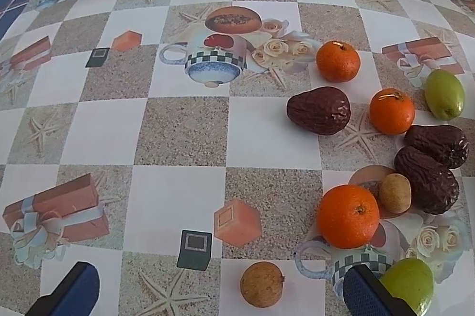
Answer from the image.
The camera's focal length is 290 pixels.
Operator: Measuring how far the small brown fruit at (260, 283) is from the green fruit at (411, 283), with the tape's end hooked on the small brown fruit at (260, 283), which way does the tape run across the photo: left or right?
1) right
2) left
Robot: 1
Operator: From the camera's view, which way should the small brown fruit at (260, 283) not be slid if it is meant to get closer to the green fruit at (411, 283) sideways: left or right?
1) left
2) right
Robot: 1
